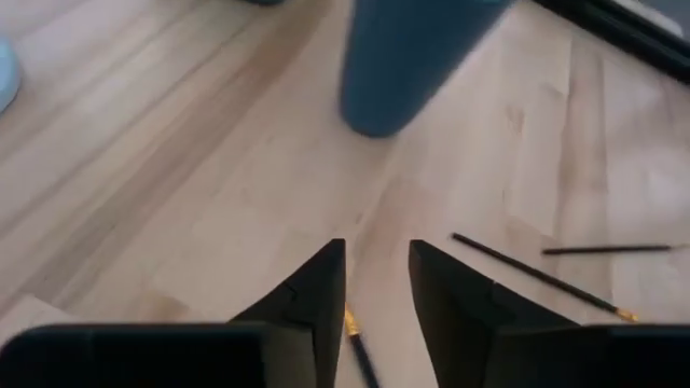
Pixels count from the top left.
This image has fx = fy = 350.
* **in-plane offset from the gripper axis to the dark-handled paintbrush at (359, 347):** left by 0.004m, down by 0.085m
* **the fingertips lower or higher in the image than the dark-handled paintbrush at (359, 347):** higher
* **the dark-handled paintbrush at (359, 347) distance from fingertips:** 0.100m
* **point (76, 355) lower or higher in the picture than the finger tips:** lower
